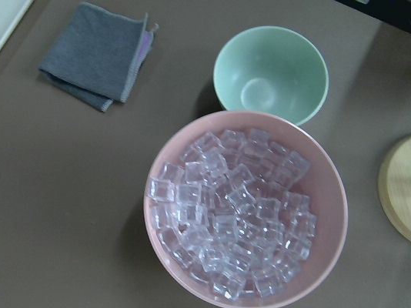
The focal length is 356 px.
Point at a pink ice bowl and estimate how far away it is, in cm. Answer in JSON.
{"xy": [245, 208], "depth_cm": 39.5}
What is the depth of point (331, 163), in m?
0.359
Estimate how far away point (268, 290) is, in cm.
35.4
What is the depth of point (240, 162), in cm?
41.0
